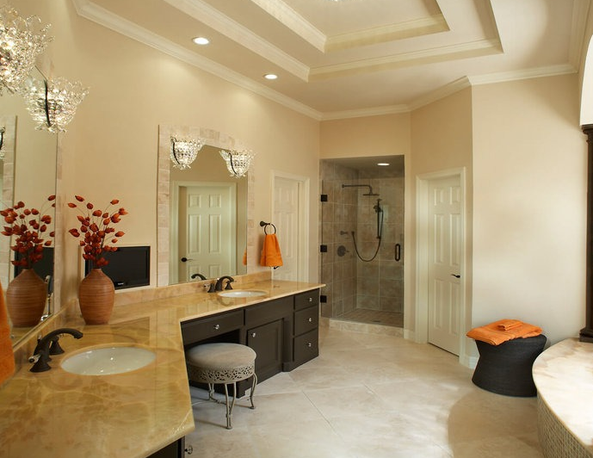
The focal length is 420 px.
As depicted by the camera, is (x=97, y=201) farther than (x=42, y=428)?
Yes

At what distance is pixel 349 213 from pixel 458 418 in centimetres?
379

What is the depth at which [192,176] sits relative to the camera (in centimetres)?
351

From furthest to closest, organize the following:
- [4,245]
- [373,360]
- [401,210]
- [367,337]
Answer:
[401,210] → [367,337] → [373,360] → [4,245]

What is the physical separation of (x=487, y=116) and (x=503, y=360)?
2225 mm

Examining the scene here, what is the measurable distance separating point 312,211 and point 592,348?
3.15 metres

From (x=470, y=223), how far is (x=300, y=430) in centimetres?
257

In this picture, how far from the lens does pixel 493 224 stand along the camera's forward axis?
13.1 ft

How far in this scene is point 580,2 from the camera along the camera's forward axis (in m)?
2.66

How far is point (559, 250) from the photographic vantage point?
3.73 metres

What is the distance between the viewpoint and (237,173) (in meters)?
3.97

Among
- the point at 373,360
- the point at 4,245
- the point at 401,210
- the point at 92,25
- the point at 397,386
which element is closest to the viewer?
the point at 4,245

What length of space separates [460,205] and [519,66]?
1345 millimetres

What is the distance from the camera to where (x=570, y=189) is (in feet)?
12.2

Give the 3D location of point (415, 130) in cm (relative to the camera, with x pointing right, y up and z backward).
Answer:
(139, 115, -490)

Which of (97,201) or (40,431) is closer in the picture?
(40,431)

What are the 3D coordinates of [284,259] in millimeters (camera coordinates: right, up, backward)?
(-140, -356, -4890)

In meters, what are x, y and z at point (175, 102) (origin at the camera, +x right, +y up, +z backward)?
(-0.98, 1.02, -3.37)

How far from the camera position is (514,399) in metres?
3.31

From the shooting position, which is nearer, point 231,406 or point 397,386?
point 231,406

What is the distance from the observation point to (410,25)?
139 inches

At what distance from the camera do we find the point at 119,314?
266cm

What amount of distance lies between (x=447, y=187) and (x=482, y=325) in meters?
1.48
